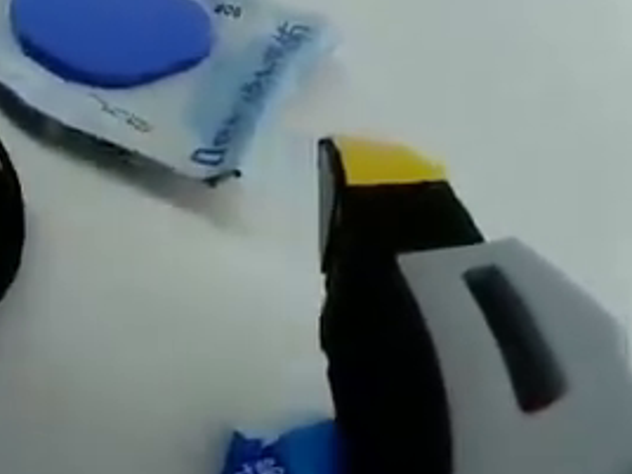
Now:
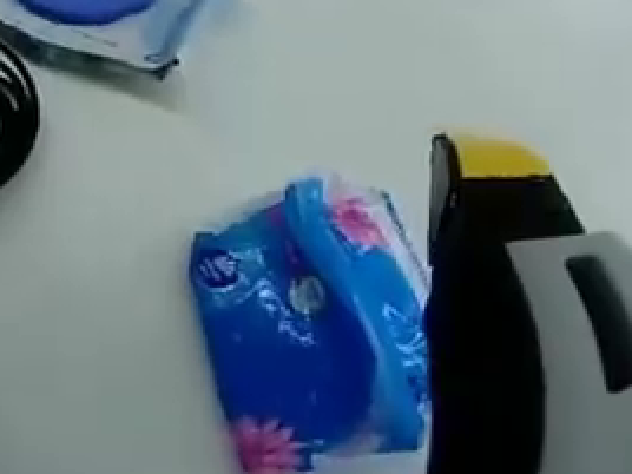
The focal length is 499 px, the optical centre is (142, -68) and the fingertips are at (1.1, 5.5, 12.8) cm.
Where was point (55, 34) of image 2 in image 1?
[61, 101]
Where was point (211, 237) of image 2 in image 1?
[257, 444]
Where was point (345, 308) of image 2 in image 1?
out of view
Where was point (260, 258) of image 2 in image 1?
out of view
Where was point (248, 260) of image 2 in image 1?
out of view
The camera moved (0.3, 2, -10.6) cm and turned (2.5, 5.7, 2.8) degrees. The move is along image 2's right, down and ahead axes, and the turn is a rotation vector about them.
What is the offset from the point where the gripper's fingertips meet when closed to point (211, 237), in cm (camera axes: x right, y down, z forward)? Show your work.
Match in image 1: (257, 444)
Lens distortion: too large to triangulate
Depth: about 18.6 cm
Right of the camera: about 3.0 cm
Down from the camera: about 13.2 cm
Offset = (right, down, depth) - fingertips = (3.0, 13.2, 18.6) - (1.1, 5.5, 12.8) = (1.9, 7.7, 5.8) cm
Would the fingertips close on that exact spot? no
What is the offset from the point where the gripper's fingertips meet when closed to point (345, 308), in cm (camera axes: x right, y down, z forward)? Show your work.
Match in image 1: out of view, so can't triangulate
Depth: about 13.6 cm
Right of the camera: about 7.6 cm
Down from the camera: about 14.1 cm
Offset = (right, down, depth) - fingertips = (7.6, 14.1, 13.6) - (1.1, 5.5, 12.8) = (6.5, 8.6, 0.8) cm
Would the fingertips close on that exact spot? no
